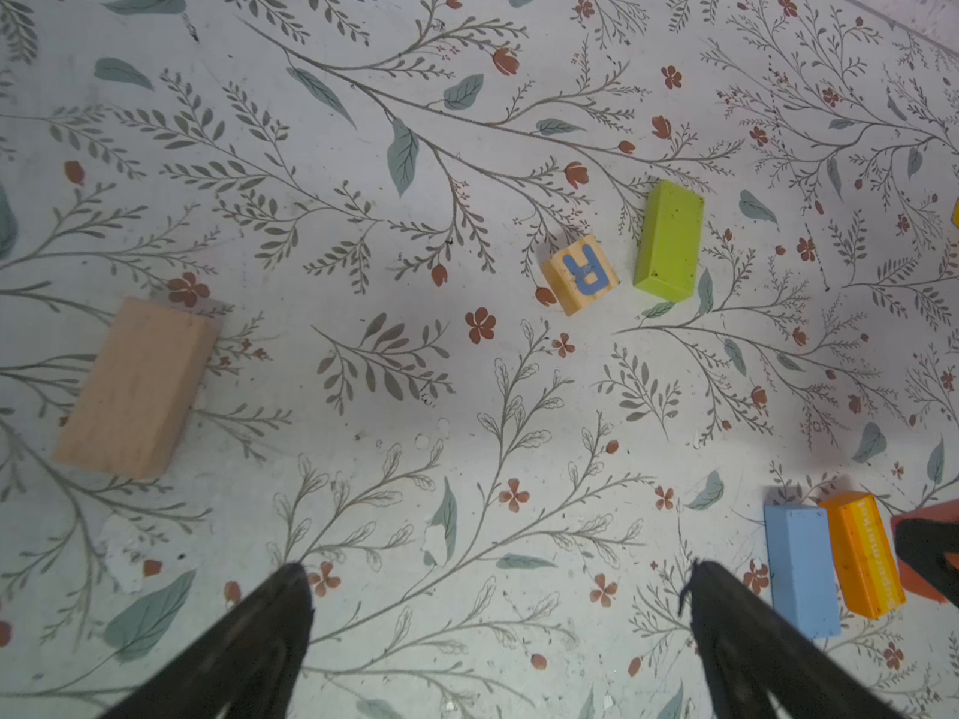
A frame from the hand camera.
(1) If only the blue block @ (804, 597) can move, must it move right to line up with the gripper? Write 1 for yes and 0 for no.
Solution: 0
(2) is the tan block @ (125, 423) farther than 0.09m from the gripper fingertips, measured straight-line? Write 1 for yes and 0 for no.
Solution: 1
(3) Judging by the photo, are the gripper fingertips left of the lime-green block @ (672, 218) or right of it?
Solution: Left
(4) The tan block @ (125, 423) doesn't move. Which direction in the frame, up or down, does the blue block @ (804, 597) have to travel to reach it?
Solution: Up
